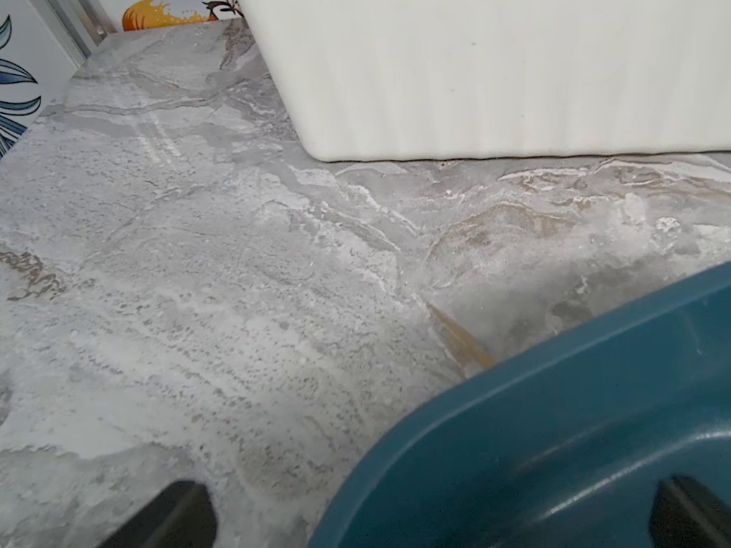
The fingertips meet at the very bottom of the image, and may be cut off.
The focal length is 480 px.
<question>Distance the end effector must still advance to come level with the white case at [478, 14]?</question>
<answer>About 0.134 m</answer>
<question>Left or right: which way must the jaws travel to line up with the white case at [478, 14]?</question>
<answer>Right</answer>
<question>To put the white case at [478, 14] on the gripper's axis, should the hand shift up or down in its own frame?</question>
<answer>Up</answer>
